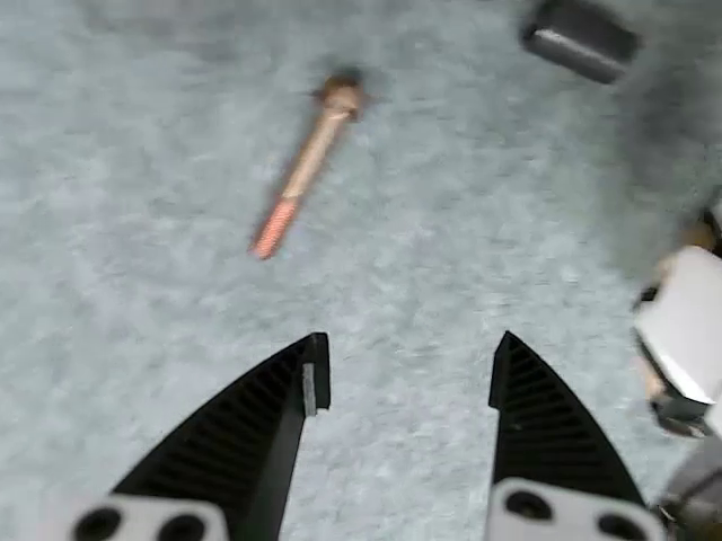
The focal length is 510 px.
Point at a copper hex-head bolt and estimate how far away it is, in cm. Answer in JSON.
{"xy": [342, 96], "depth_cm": 19.6}
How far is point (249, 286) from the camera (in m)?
0.23
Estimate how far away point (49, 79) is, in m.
0.20
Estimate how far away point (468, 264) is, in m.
0.23
